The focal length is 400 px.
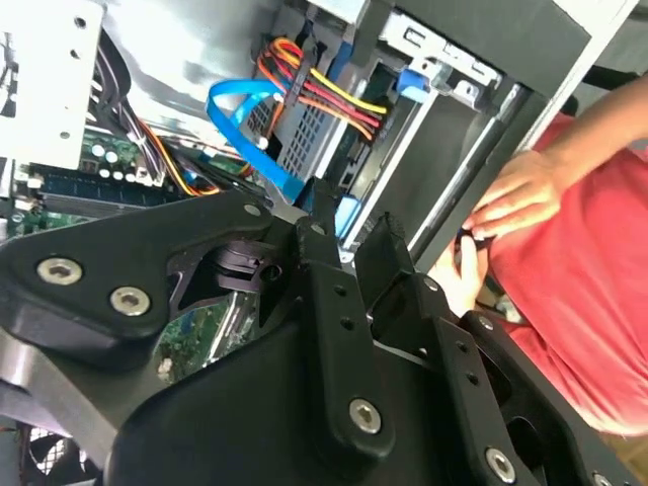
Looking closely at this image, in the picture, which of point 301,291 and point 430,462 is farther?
point 301,291

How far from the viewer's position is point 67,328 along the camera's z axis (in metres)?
0.060

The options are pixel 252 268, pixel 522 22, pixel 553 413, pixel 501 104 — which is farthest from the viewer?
pixel 501 104

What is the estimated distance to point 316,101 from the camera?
0.643ft

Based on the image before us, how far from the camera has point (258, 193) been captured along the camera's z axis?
11.80 inches

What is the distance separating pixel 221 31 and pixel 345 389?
0.989ft

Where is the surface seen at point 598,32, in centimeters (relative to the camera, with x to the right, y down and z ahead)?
(31.5, -23.7, 45.1)

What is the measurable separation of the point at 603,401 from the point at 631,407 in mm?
37

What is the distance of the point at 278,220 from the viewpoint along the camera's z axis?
116mm

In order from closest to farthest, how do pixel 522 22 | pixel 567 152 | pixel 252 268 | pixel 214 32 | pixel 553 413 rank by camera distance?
pixel 553 413
pixel 252 268
pixel 522 22
pixel 214 32
pixel 567 152

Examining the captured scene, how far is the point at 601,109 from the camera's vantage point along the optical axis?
22.22 inches

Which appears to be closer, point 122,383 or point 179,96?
point 122,383

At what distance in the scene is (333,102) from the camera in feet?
0.644

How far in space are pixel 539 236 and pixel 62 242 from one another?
31.71 inches

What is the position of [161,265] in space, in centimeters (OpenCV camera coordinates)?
(-3.1, 0.5, 7.6)

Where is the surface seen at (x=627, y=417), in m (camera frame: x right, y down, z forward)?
(0.514, 0.297, 0.669)

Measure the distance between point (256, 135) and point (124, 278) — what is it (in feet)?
0.756

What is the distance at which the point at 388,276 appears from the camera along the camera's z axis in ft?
0.424

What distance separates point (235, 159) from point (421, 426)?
0.849ft

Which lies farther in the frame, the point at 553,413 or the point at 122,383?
the point at 553,413

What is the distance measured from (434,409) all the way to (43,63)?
0.513ft

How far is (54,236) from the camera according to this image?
0.070 metres

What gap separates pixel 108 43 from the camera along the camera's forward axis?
0.168 metres
